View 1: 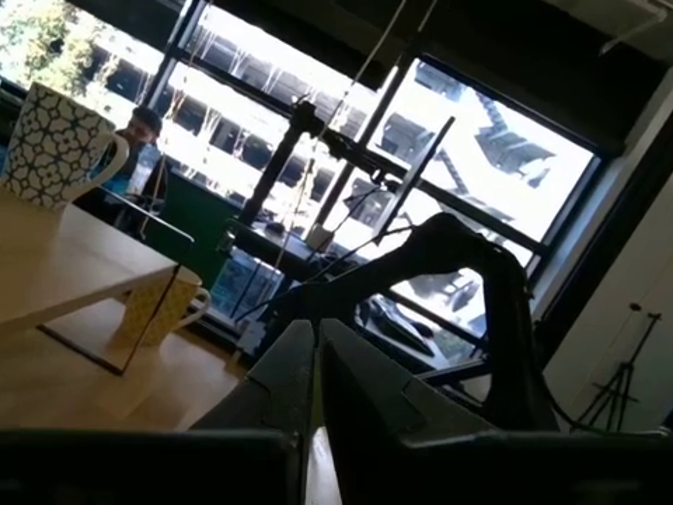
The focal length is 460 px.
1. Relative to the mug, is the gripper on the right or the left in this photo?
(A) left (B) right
(B) right
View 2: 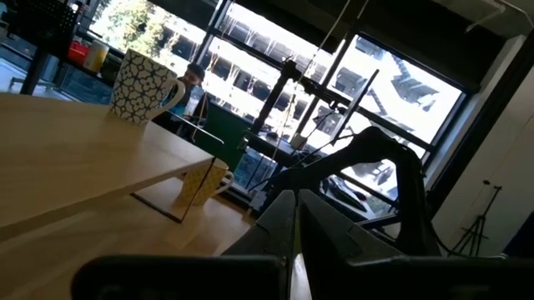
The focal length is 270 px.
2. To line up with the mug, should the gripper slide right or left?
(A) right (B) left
(B) left
